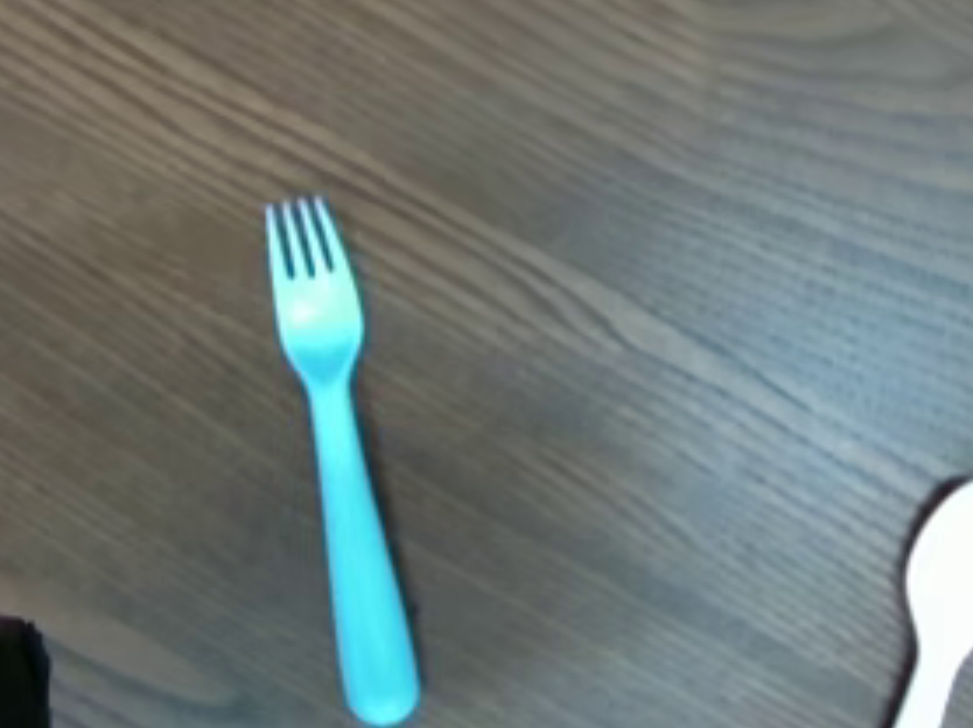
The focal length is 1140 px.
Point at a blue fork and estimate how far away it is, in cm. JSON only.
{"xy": [316, 292], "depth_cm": 34.4}
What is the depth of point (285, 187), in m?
0.354
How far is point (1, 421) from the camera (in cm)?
34.5
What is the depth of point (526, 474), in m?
0.351
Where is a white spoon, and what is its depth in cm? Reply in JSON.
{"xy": [964, 565], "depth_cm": 34.6}
